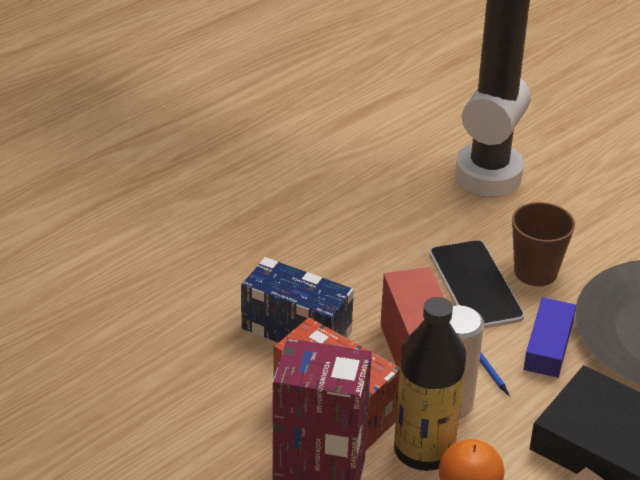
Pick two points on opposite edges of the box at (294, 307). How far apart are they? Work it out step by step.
True size ≈ 14.1 cm
Edges: (241, 288), (351, 328)
Size in the image = √((351 − 241)² + (328 − 288)²) = 117 px
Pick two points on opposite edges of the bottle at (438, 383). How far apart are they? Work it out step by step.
True size ≈ 6.7 cm
Edges: (399, 380), (462, 386)
Size in the image = √((462 − 399)² + (386 − 380)²) = 63 px
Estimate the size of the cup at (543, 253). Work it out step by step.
True size ≈ 10.5 cm
Edges: (543, 202), (543, 285)
Size in the image = 285 − 202 = 83 px
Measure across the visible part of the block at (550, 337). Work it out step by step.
True size ≈ 4.3 cm
Edges: (532, 332), (567, 342)
Size in the image = √((567 − 532)² + (342 − 332)²) = 36 px
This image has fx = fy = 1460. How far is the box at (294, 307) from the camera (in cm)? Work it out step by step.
Distance from the camera = focal length × true size ÷ size in the image = 1460 × 14.1 ÷ 117 = 175.9 cm
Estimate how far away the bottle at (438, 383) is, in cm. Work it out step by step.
Distance from the camera = focal length × true size ÷ size in the image = 1460 × 6.7 ÷ 63 = 155.3 cm
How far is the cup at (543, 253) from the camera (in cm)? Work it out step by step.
Distance from the camera = focal length × true size ÷ size in the image = 1460 × 10.5 ÷ 83 = 184.7 cm
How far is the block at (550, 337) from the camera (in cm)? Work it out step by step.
Distance from the camera = focal length × true size ÷ size in the image = 1460 × 4.3 ÷ 36 = 174.4 cm
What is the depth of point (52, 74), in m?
2.204
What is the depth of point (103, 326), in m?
1.776
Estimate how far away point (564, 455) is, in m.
1.605
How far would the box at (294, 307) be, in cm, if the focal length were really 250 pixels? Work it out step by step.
Distance from the camera = focal length × true size ÷ size in the image = 250 × 14.1 ÷ 117 = 30.1 cm
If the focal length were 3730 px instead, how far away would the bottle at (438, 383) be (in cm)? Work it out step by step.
Distance from the camera = focal length × true size ÷ size in the image = 3730 × 6.7 ÷ 63 = 396.7 cm
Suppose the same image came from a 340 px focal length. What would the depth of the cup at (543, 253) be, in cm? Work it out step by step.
Distance from the camera = focal length × true size ÷ size in the image = 340 × 10.5 ÷ 83 = 43.0 cm
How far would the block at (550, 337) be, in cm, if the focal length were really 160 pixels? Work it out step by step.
Distance from the camera = focal length × true size ÷ size in the image = 160 × 4.3 ÷ 36 = 19.1 cm
